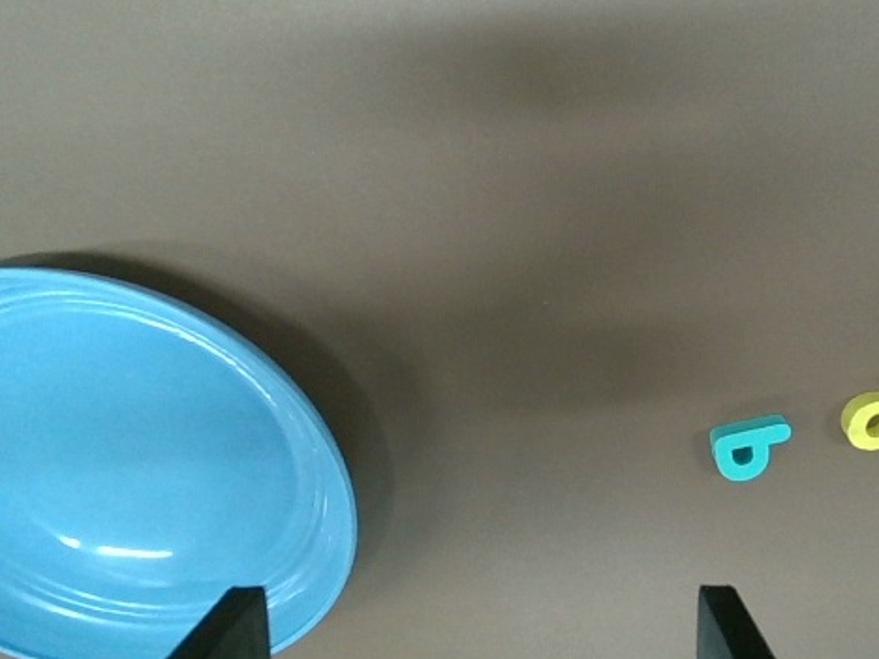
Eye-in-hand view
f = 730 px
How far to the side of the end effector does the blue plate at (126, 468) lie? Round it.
Around 15 centimetres left.

